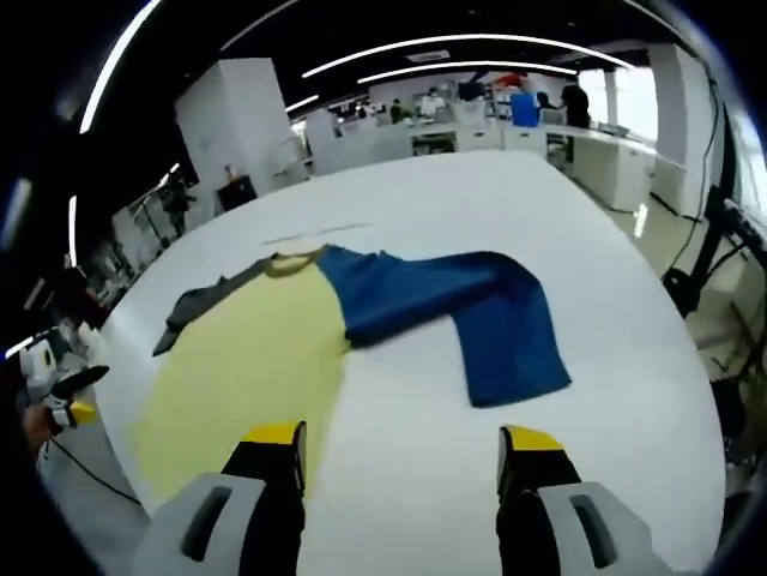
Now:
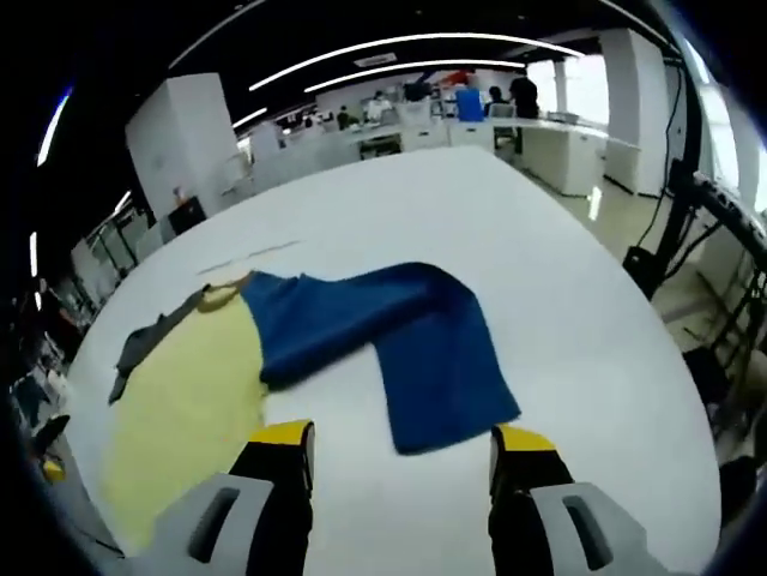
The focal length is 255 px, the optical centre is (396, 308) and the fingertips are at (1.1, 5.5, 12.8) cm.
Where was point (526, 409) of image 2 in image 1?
[576, 380]
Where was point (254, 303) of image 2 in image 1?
[331, 272]
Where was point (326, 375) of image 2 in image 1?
[406, 338]
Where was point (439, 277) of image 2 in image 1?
[509, 265]
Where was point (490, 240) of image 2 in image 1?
[549, 241]
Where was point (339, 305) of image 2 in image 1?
[419, 281]
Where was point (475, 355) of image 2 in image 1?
[538, 332]
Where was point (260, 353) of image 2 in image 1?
[341, 316]
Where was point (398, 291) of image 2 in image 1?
[473, 273]
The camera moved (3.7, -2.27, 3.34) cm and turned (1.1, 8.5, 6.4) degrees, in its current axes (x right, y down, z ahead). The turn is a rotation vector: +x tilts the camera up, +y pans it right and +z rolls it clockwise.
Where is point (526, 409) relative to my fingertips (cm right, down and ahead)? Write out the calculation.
Match in image 1: (576, 380)
Lens distortion: too large to triangulate
Estimated depth ≈ 14.7 cm
Right of the camera ≈ 8.8 cm
Down from the camera ≈ 6.8 cm
From the fingertips = (right, down, depth) - fingertips = (8.8, 6.8, 14.7) - (1.1, 5.5, 12.8) = (7.7, 1.3, 1.9) cm
Between the fingers? no
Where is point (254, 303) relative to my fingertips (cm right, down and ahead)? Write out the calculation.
Match in image 1: (331, 272)
Lens distortion: too large to triangulate
Estimated depth ≈ 29.0 cm
Right of the camera ≈ -18.2 cm
Down from the camera ≈ -0.7 cm
From the fingertips = (right, down, depth) - fingertips = (-18.2, -0.7, 29.0) - (1.1, 5.5, 12.8) = (-19.3, -6.2, 16.2) cm
Between the fingers? no
